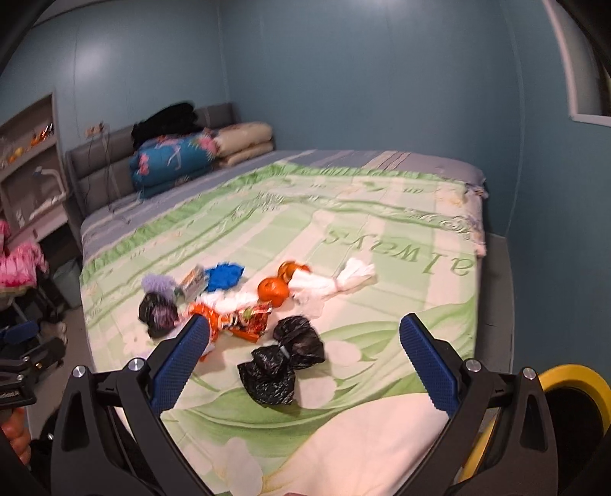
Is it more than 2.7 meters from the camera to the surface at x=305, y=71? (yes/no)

No.

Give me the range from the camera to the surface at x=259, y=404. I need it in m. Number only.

0.230

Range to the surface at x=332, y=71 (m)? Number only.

1.432

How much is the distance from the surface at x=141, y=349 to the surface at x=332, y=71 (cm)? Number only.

196.8

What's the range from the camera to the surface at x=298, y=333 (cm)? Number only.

27.3

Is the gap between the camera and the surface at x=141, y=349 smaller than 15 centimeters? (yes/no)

No.

